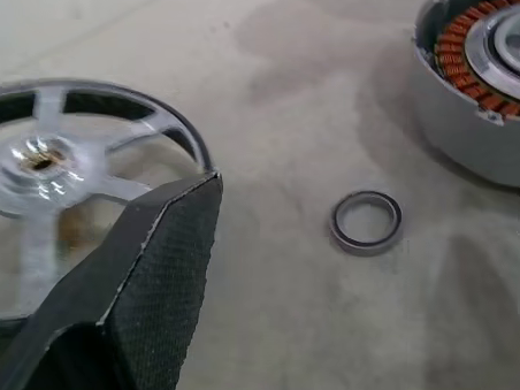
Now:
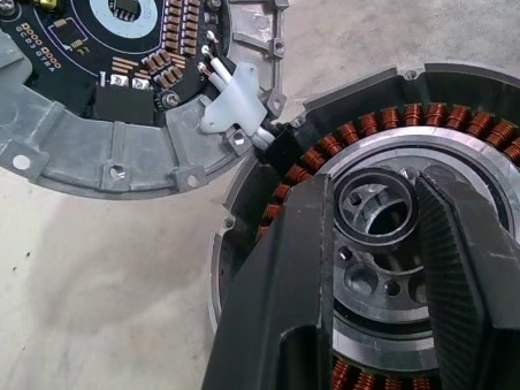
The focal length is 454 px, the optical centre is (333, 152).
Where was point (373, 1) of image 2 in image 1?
out of view
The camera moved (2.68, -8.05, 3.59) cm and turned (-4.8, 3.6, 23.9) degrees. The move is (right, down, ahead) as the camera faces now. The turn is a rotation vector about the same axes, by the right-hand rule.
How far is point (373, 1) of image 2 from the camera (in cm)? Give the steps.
In image 1: out of view, so can't triangulate
Estimated depth ≈ 17.9 cm
